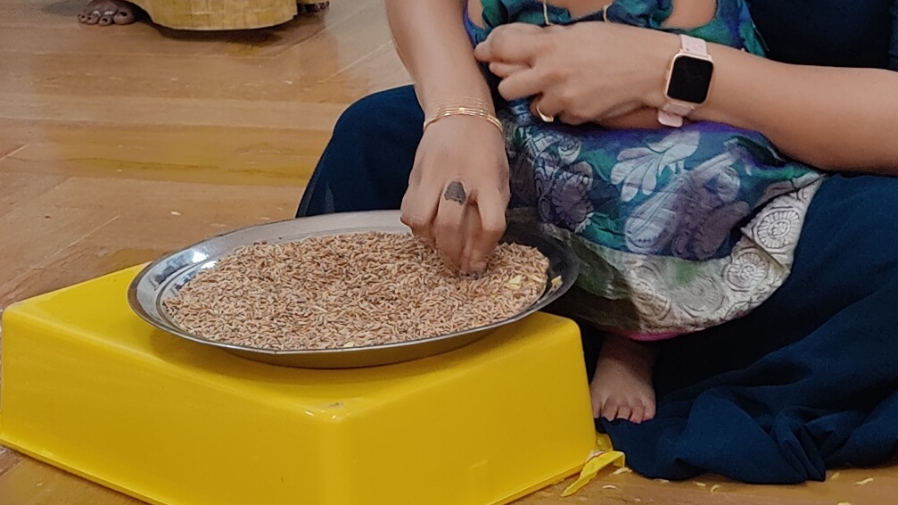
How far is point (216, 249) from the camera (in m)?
2.21
